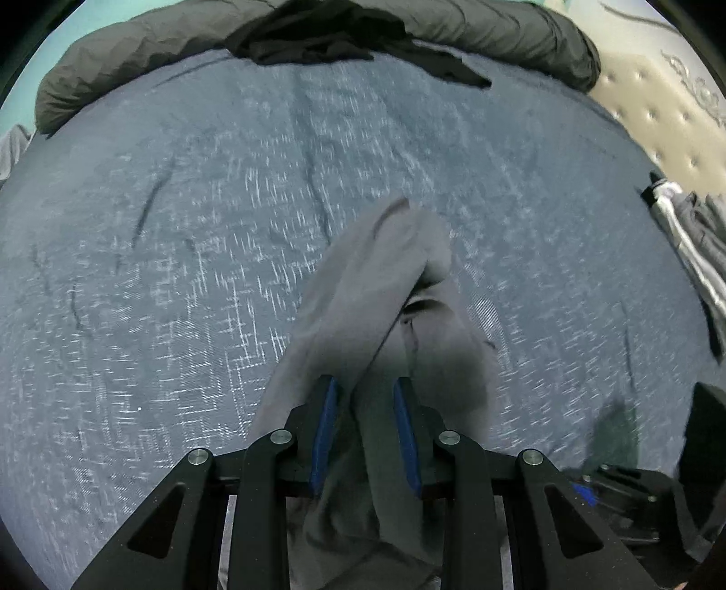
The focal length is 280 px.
Prompt: In the actual world, the blue bedspread at column 181, row 272 is how far from the crumpled grey garment at column 376, row 290?
Response: Around 13.0 cm.

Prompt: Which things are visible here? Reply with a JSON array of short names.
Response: ["black gripper with blue pads", "crumpled grey garment", "black garment", "rolled grey bundle", "blue-grey bedspread", "cream tufted headboard", "stack of folded fabric", "dark mechanical device"]

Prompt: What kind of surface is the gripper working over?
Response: A bed with a blue-grey cover

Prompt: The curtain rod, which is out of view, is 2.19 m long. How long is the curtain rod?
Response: 2.19 m

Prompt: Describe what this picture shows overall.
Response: A black two-fingered gripper with blue pads reaches over a bed, with a crumpled grey garment at its fingertips. A black garment lies on a rolled grey bundle along the far side, and more folded fabric sits at the right. Part of a cream tufted headboard shows in the upper right, and another dark mechanical device is at the lower right.

